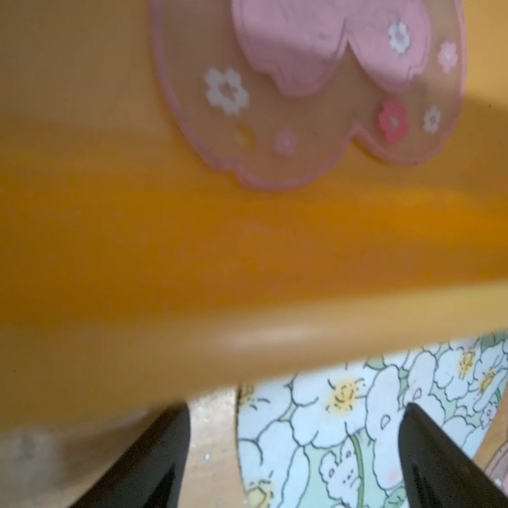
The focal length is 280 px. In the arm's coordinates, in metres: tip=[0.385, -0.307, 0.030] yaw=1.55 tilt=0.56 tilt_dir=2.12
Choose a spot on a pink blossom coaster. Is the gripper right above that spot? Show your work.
Pink blossom coaster: pixel (285, 78)
Spot straight below the gripper: (266, 393)
Error right in the image ≈ 0.005 m
Error up in the image ≈ 0.099 m
Image right, in the arm's axes = (cos(yaw), sin(yaw)) = (cos(1.55), sin(1.55)) = (0.021, 1.000)
Image up, in the arm's axes = (-sin(yaw), cos(yaw)) = (-1.000, 0.021)
Move = error right × image right + error up × image up = 0.005 × (0.021, 1.000) + 0.099 × (-1.000, 0.021) = (-0.099, 0.007) m
Target = tip + move = (0.385, -0.307) + (-0.099, 0.007) = (0.286, -0.300) m
Distance to move = √((-0.099)² + 0.007²) = 0.099 m
Lined up (within 0.02 m)? 0.099 ≥ 0.02, so no
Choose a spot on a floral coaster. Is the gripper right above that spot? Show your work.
Floral coaster: pixel (318, 422)
Spot straight below the gripper: (266, 393)
Error right in the image ≈ 0.023 m
Error up in the image ≈ -0.020 m
Image right, in the arm's axes = (cos(yaw), sin(yaw)) = (cos(1.55), sin(1.55)) = (0.021, 1.000)
Image up, in the arm's axes = (-sin(yaw), cos(yaw)) = (-1.000, 0.021)
Move = error right × image right + error up × image up = 0.023 × (0.021, 1.000) + (-0.020) × (-1.000, 0.021) = (0.020, 0.023) m
Target = tip + move = (0.385, -0.307) + (0.020, 0.023) = (0.405, -0.284) m
Distance to move = √(0.020² + 0.023²) = 0.030 m
Lined up (within 0.02 m)? 0.030 ≥ 0.02, so no
